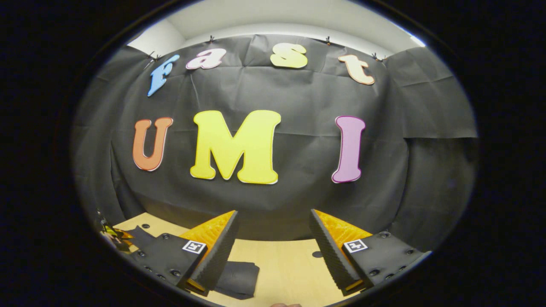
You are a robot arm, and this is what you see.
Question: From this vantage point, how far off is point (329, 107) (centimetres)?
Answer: 56.5 centimeters

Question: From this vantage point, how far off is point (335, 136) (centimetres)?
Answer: 53.6 centimeters

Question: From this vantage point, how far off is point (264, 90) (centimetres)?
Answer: 56.8 centimeters

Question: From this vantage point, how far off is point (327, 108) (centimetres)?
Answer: 56.5 centimeters

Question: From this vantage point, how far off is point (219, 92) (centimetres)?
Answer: 55.0 centimeters

